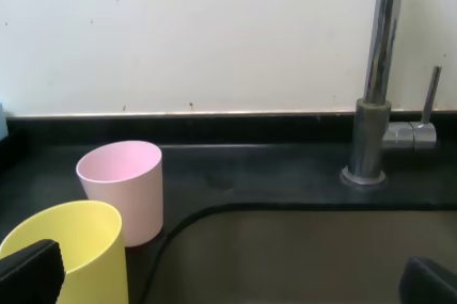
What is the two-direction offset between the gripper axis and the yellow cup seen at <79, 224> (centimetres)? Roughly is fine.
To center the yellow cup seen at <79, 224> on the tool axis, the gripper moves 12 centimetres to the left and 11 centimetres down.
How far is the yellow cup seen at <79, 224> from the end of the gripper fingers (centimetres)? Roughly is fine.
The fingertips are 22 centimetres from the yellow cup seen at <79, 224>.
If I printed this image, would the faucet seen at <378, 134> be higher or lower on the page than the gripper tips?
In the image, the faucet seen at <378, 134> appears higher than the gripper tips.
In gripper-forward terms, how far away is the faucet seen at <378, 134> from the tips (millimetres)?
Something like 288 millimetres.
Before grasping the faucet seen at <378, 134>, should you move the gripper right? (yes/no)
yes
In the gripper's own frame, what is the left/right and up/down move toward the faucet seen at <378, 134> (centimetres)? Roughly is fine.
To line the gripper up with the faucet seen at <378, 134> in its own frame, it should move 16 centimetres to the right and 10 centimetres down.
